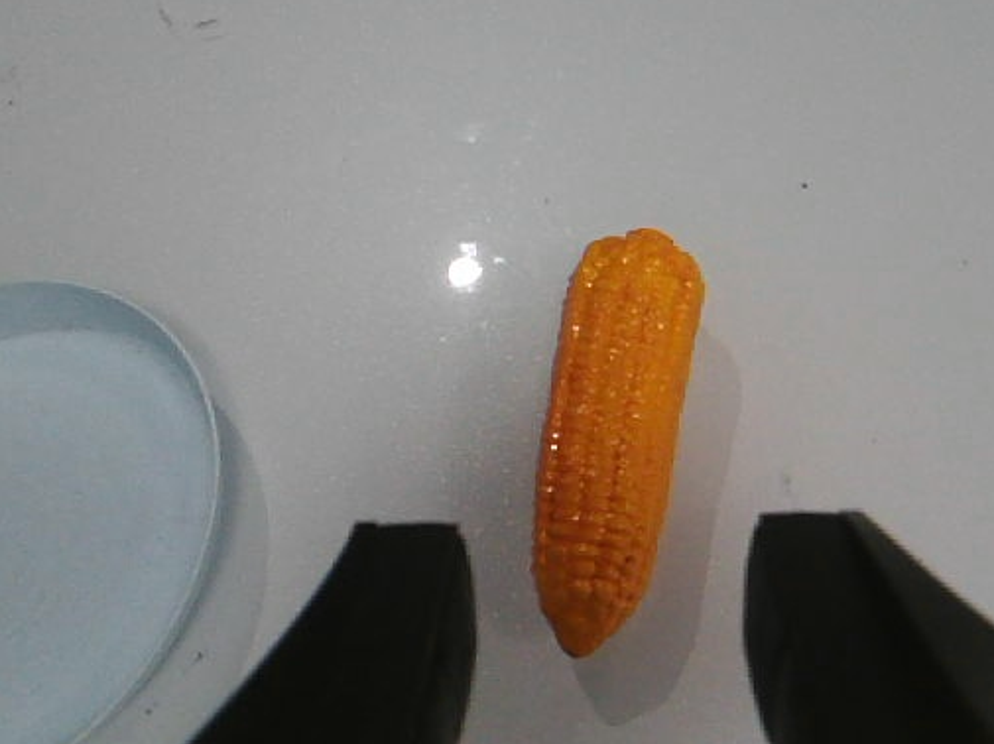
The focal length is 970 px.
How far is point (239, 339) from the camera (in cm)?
36.8
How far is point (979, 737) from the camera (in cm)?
7.6
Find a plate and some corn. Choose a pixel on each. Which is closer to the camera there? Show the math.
Plate: at (89, 414), depth ≈ 35.8 cm
Corn: at (636, 290), depth ≈ 30.9 cm
Depths: 30.9 < 35.8
Closer: corn
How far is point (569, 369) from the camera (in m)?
0.299
